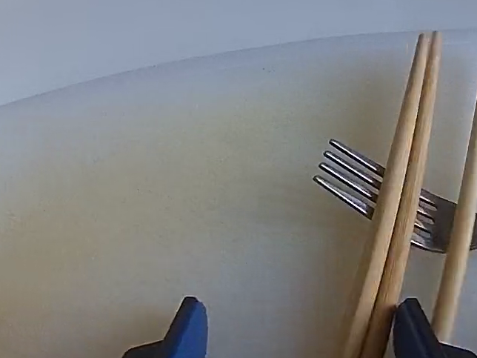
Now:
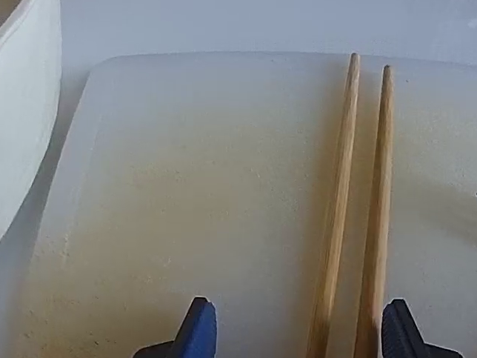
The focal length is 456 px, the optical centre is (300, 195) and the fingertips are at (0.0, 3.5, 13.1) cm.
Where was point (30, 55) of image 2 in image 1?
out of view
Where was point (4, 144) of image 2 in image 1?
out of view
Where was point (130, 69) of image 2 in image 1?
[5, 117]
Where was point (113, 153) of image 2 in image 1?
out of view
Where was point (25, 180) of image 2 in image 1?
out of view
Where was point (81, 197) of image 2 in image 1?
out of view
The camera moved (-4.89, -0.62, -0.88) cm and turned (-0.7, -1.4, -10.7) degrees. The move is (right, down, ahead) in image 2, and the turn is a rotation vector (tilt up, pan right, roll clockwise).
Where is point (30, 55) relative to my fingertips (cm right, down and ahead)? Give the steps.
Match in image 1: out of view, so can't triangulate
Depth ≈ 12.6 cm
Right of the camera ≈ -8.9 cm
Down from the camera ≈ -4.6 cm
From the fingertips = (right, down, depth) - fingertips = (-8.9, -4.6, 12.6) - (0.0, 3.5, 13.1) = (-8.9, -8.1, -0.5) cm
Between the fingers? no
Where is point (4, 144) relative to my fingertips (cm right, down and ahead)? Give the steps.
Match in image 1: out of view, so can't triangulate
Depth ≈ 12.2 cm
Right of the camera ≈ -9.4 cm
Down from the camera ≈ -1.6 cm
From the fingertips = (right, down, depth) - fingertips = (-9.4, -1.6, 12.2) - (0.0, 3.5, 13.1) = (-9.4, -5.1, -0.9) cm
Between the fingers? no
